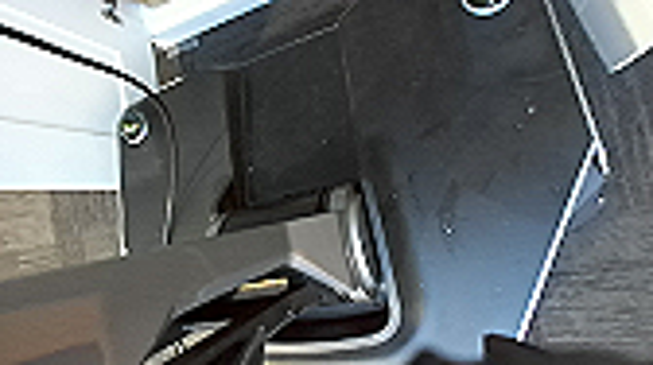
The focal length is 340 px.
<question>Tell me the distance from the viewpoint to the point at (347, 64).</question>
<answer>0.451 m</answer>
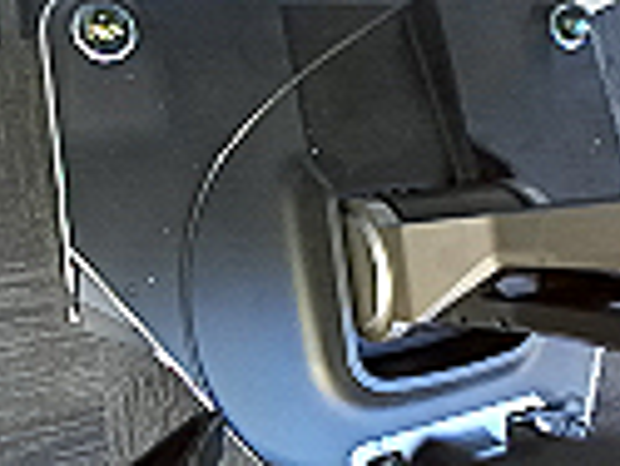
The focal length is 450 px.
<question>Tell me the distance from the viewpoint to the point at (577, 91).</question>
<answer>0.585 m</answer>
